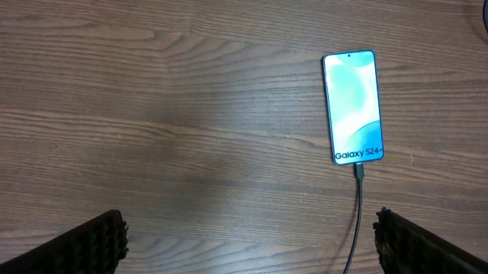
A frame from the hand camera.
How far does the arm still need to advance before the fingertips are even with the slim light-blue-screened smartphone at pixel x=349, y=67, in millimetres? I'd say 281 millimetres.
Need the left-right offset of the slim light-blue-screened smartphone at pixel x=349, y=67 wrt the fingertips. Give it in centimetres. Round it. Estimate: 15 centimetres right.
